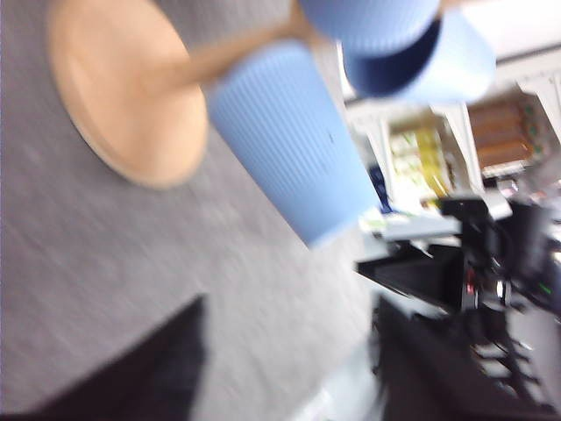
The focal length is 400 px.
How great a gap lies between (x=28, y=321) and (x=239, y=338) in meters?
0.214

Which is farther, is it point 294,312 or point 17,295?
point 294,312

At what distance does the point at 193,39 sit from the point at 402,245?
0.950 feet

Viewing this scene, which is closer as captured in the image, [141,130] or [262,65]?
[262,65]

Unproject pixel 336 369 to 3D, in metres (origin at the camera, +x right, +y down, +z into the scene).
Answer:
(0.070, 0.252, 0.630)

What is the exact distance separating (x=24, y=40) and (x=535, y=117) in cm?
176.1

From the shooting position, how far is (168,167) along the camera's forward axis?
0.326m

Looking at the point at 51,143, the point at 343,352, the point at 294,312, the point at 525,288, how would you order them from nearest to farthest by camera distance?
1. the point at 51,143
2. the point at 525,288
3. the point at 294,312
4. the point at 343,352

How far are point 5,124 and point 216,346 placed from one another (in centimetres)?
24.2

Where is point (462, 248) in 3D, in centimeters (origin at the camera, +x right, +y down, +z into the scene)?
(14.5, 3.3, 34.1)

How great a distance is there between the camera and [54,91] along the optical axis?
0.835 feet

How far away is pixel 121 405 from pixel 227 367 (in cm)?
32.6

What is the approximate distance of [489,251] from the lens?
0.338m

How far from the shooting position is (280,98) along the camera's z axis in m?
0.225

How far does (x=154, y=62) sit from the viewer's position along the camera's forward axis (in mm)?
325

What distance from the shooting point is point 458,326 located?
338 millimetres

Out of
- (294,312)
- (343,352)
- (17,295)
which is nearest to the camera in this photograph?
(17,295)

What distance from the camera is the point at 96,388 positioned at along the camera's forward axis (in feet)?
0.248

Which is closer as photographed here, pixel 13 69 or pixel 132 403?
pixel 132 403

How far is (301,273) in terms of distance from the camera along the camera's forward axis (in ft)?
1.860

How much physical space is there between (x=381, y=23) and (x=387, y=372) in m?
0.161

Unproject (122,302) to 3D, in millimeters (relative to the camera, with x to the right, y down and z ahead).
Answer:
(-117, 64, 277)

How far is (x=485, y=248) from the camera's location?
339 millimetres
